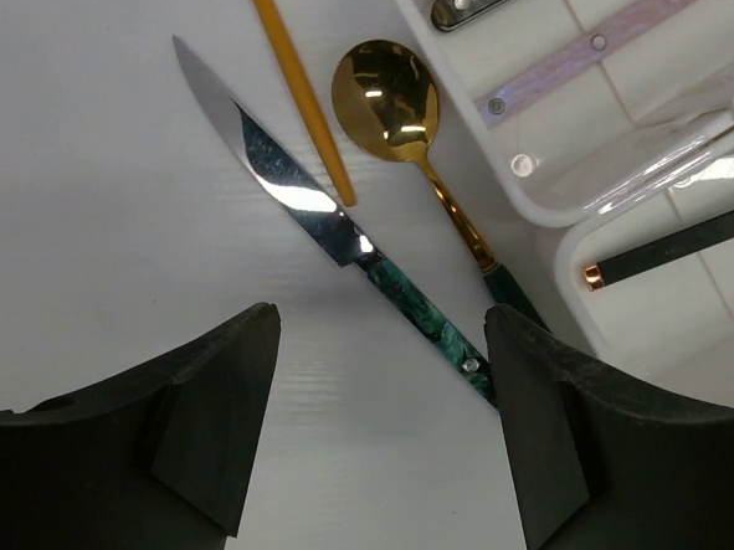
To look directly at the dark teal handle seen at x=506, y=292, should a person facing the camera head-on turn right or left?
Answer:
left
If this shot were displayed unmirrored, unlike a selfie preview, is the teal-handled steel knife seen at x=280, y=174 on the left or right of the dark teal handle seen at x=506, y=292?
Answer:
left
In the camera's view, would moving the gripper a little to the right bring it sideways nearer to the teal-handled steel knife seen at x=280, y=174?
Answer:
no
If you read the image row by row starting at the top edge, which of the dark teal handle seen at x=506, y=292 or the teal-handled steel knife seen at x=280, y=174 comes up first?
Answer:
the teal-handled steel knife
